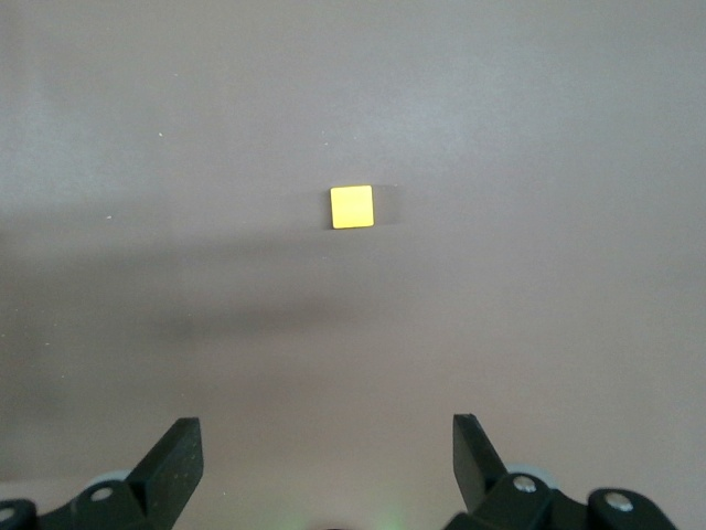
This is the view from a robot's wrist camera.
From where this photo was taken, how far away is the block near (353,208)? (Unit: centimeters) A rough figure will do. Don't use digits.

Fifty-three centimetres

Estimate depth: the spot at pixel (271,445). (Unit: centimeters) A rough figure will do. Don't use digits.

Sixty-five centimetres

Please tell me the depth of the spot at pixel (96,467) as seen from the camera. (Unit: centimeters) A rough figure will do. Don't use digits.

Sixty-six centimetres

